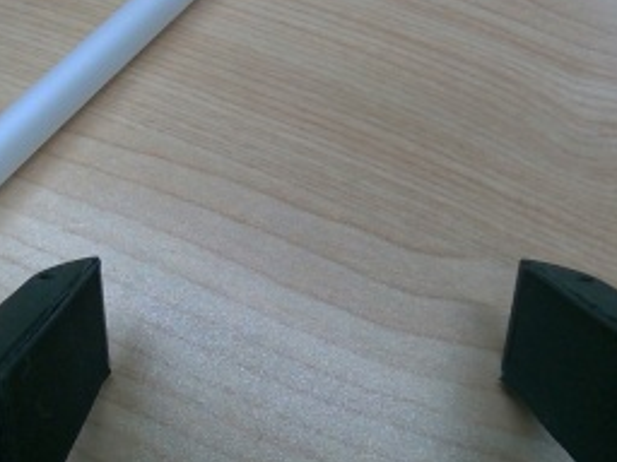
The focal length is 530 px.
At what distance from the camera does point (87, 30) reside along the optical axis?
14.2 cm

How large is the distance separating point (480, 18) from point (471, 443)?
0.111 meters

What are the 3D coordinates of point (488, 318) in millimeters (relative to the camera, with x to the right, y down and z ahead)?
(36, 18, 111)

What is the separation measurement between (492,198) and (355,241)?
0.110ft

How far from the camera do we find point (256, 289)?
110mm

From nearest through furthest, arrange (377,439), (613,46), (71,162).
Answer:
(377,439)
(71,162)
(613,46)

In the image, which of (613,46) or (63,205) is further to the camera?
(613,46)

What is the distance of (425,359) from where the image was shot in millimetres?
106

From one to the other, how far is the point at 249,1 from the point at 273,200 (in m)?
0.065

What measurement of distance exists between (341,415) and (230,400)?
22mm

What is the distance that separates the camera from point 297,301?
0.109m

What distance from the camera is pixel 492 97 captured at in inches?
5.38

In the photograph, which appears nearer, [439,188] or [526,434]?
[526,434]

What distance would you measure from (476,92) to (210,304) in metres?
0.085

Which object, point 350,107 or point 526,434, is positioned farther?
point 350,107

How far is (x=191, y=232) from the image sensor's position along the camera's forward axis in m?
0.115

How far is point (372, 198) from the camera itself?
12.2 cm

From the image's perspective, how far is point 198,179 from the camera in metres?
0.122

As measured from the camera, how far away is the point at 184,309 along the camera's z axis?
0.107 m

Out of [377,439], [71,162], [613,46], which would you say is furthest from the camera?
[613,46]

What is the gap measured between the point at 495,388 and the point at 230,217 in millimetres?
65

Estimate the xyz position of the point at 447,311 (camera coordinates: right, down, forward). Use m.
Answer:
(0.028, 0.017, 0.110)

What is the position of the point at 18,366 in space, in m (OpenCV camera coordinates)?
(-0.034, 0.016, 0.057)
